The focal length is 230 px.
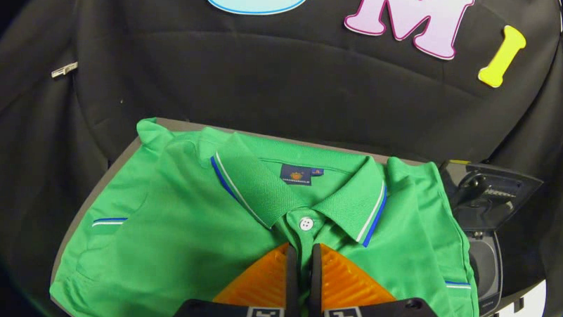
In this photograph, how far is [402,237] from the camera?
176mm

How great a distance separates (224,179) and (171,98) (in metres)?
0.633

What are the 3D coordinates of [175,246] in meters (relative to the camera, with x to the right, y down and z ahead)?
(-0.076, 0.069, 0.138)

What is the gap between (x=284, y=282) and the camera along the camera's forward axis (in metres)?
0.096

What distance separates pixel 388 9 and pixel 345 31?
15.0cm

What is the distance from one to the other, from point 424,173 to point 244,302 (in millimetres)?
282

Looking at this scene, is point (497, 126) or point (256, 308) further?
point (497, 126)

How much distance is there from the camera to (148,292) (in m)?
0.103

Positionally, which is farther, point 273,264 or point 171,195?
point 171,195

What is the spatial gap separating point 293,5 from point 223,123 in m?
0.478

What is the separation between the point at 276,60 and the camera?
0.588m

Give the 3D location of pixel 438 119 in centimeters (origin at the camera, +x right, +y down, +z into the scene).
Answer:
(56.4, -16.2, 68.1)

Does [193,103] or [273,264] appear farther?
[193,103]

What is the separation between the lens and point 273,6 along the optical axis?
1.522 feet

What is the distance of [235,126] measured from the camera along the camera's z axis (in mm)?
763

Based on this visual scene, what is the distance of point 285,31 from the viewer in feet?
1.713

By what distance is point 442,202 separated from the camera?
0.710 feet
